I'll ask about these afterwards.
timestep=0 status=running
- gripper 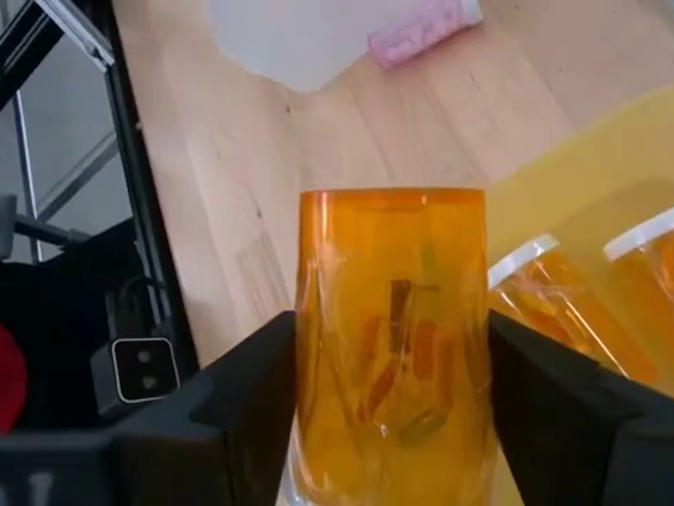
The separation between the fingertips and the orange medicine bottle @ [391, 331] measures 0.025 m.
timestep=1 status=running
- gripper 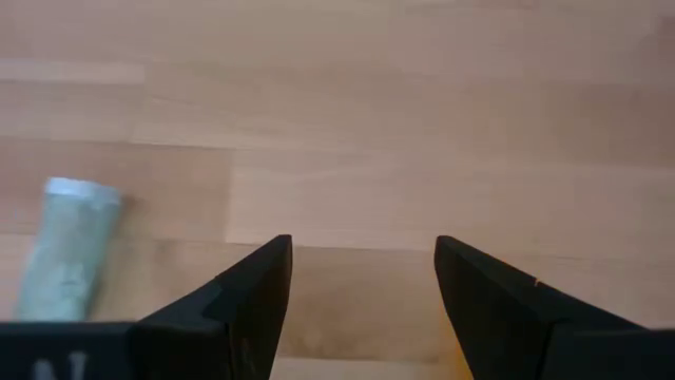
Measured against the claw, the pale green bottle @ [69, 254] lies left.
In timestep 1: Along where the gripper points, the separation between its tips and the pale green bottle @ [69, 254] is 0.030 m.
